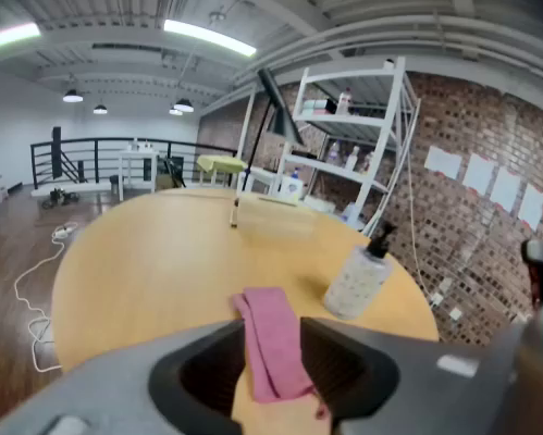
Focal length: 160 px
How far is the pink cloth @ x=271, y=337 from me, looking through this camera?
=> 17.4 cm.
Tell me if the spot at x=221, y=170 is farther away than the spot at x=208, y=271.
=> yep
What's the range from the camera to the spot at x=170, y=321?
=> Somewhere near 16.2 cm.
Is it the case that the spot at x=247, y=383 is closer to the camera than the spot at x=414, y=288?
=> yep
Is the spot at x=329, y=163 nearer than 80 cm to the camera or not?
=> nope
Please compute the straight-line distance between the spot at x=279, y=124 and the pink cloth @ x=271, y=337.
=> It's about 57.3 cm.
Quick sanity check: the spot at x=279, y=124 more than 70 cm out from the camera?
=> nope
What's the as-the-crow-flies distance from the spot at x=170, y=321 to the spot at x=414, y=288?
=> Somewhere around 59.2 cm.
